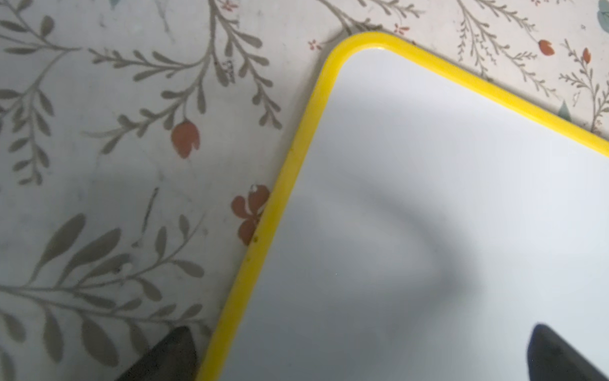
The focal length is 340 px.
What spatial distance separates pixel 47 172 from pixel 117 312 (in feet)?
0.132

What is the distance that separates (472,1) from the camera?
13.1cm

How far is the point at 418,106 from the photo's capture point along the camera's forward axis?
124mm

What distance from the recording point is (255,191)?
0.114 meters

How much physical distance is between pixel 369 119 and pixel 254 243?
5.6 cm

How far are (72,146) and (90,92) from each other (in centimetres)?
1.5

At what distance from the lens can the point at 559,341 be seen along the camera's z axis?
8.0cm

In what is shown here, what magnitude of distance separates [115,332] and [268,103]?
75mm

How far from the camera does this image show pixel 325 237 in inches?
4.63

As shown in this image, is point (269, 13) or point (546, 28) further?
point (546, 28)

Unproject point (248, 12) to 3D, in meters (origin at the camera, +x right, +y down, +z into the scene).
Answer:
(-0.018, -0.057, 0.114)

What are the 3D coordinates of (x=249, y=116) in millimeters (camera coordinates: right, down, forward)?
(-17, -23, 114)

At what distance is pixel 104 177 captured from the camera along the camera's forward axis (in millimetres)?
106

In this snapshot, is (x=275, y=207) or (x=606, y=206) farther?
(x=606, y=206)

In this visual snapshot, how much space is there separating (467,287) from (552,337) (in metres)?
0.044

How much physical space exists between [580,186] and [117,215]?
0.180m

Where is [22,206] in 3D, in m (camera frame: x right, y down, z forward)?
(-0.073, 0.003, 0.103)

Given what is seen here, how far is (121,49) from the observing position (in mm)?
107

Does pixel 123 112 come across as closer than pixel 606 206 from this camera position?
Yes

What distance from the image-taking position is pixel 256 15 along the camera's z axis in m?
0.114

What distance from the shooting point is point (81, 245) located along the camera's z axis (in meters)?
0.105
